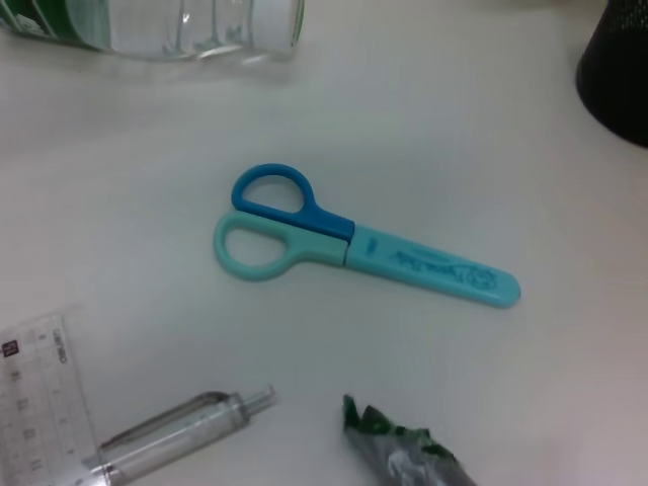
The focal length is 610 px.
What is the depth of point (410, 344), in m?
0.232
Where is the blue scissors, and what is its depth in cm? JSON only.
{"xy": [354, 240], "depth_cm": 24.7}
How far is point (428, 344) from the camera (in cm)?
23.2
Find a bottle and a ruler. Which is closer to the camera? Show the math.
Bottle: pixel (183, 24), depth ≈ 29.3 cm
Ruler: pixel (41, 387), depth ≈ 20.5 cm
Comparison: 20.5 < 29.3
Closer to the camera: ruler
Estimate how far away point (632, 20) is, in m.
0.261
